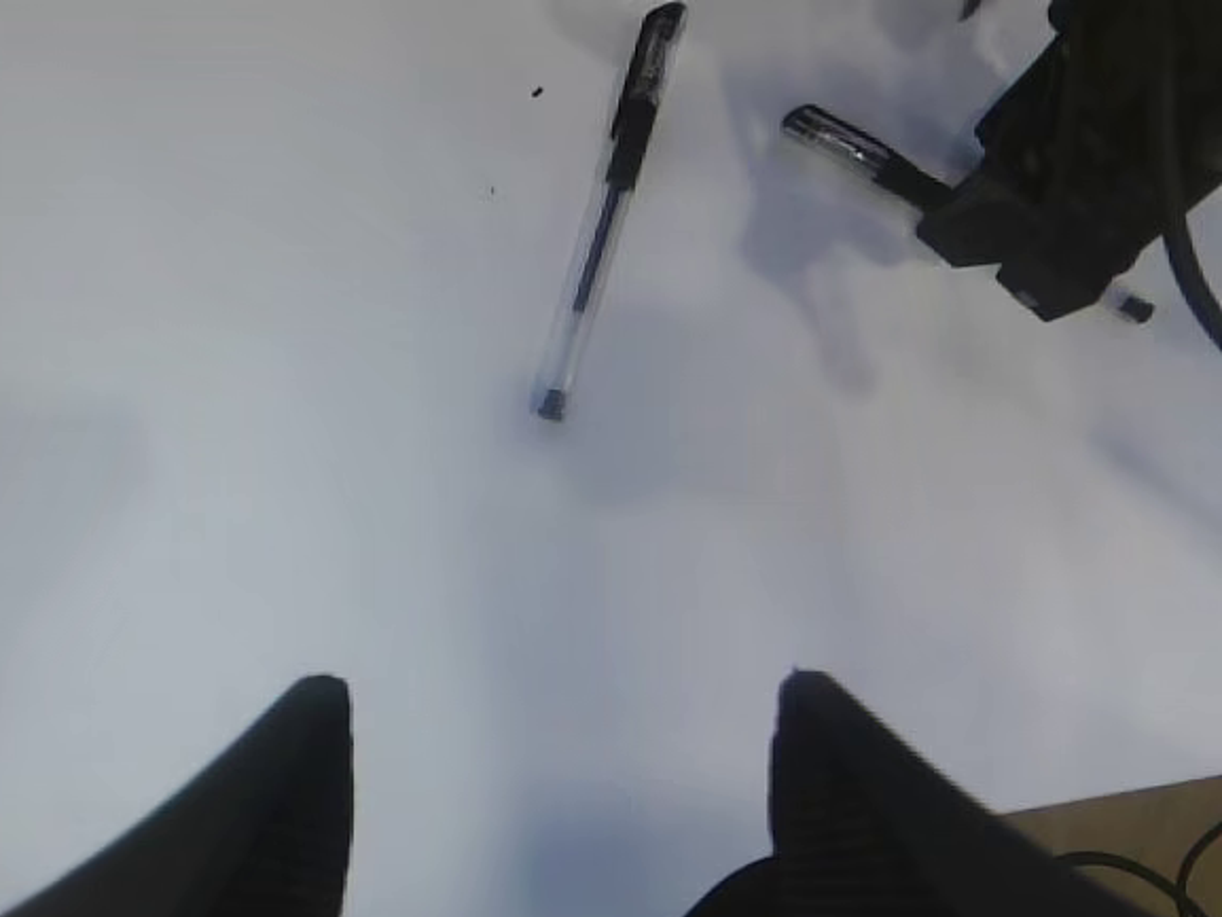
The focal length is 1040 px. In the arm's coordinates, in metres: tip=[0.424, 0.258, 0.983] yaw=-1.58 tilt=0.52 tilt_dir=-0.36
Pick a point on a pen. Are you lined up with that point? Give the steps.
Pen: pixel (640, 96)
Going straight down, the gripper lands at: (427, 651)
Offset right in the image: about 0.066 m
Offset up in the image: about 0.184 m
Image right, in the arm's axes = (cos(yaw), sin(yaw)) = (cos(-1.58), sin(-1.58)) = (-0.009, -1.000)
Image up, in the arm's axes = (-sin(yaw), cos(yaw)) = (1.000, -0.009)
Move = offset right * image right + offset up * image up = 0.066 * (-0.009, -1.000) + 0.184 * (1.000, -0.009) = (0.183, -0.068) m
Goal = tip + move = (0.424, 0.258) + (0.183, -0.068) = (0.607, 0.190) m
Distance to move = sqrt(0.183^2 + (-0.068)^2) = 0.195 m
Lined up (within 0.02 m)? 0.195 >= 0.02, so no
